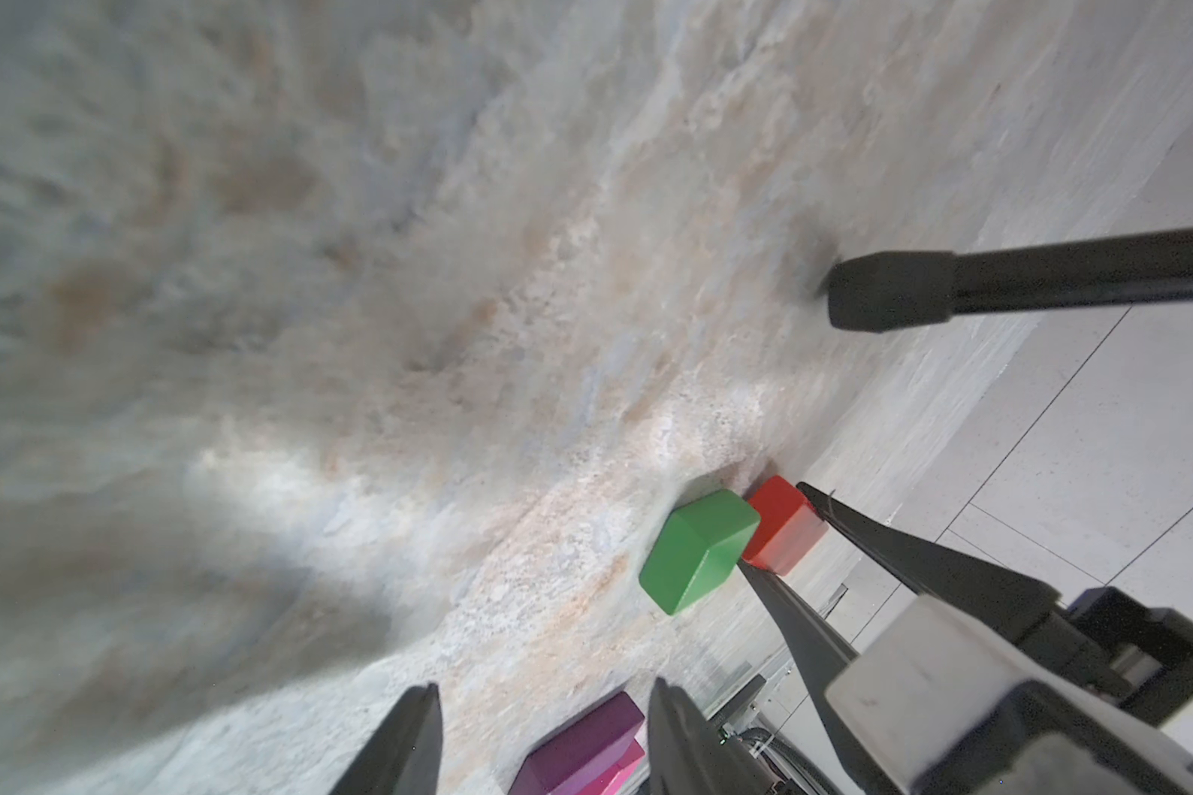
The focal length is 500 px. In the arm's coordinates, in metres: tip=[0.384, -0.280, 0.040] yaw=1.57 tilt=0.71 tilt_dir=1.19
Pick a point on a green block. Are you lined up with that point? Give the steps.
Green block: at (705, 535)
Going straight down, the gripper lands at: (480, 604)
Error right in the image: about 0.065 m
Error up in the image: about -0.017 m (measured parallel to the ground, though from here the point appears above the landing spot)
Image right, in the arm's axes = (cos(yaw), sin(yaw)) = (cos(1.57), sin(1.57)) = (0.001, 1.000)
Image up, in the arm's axes = (-sin(yaw), cos(yaw)) = (-1.000, 0.001)
Move = error right * image right + error up * image up = 0.065 * (0.001, 1.000) + (-0.017) * (-1.000, 0.001) = (0.017, 0.065) m
Target = tip + move = (0.384, -0.280) + (0.017, 0.065) = (0.401, -0.215) m
Distance to move = sqrt(0.017^2 + 0.065^2) = 0.067 m
Lined up (within 0.02 m)? 0.067 >= 0.02, so no
